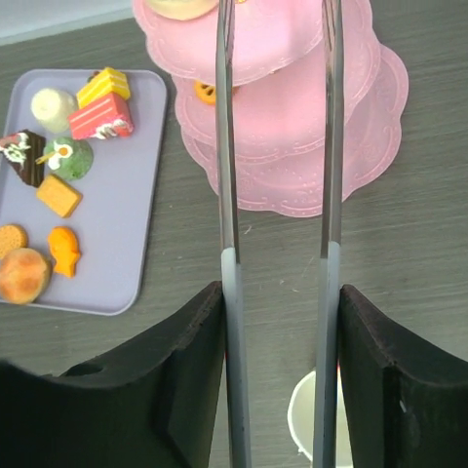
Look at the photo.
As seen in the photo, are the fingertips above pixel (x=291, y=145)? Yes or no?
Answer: No.
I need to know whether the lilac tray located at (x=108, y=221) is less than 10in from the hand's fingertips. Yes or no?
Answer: No.
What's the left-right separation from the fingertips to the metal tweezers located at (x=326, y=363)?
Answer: Roughly 0.6in to the right.
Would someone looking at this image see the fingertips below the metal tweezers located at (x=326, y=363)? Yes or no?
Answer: No.
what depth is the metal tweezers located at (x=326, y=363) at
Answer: That's 5.0in.
